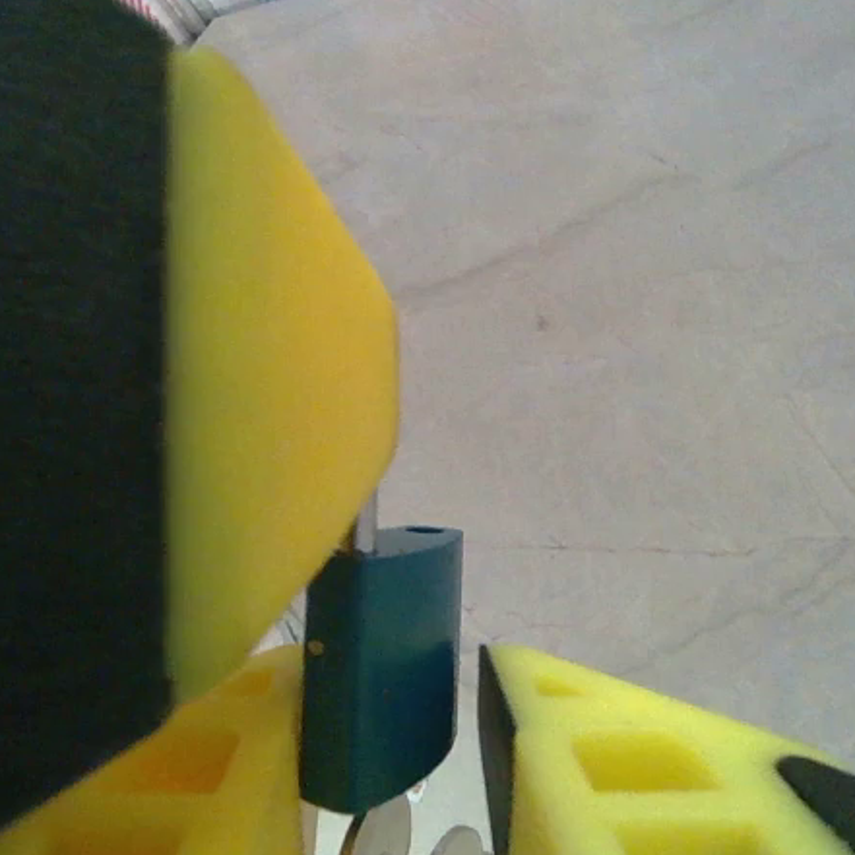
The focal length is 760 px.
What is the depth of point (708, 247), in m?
0.310
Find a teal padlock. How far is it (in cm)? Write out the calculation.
Position in the image: (384, 598)
Endpoints: (375, 804), (386, 529)
Apparent size = √((386 − 375)² + (804 − 529)²) = 275 px
Physical size ≈ 2.8 cm
Distance = focal length × physical size ÷ apparent size = 760 × 2.8 ÷ 275 = 7.7 cm
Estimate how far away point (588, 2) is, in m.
0.453
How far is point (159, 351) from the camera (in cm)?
3.7
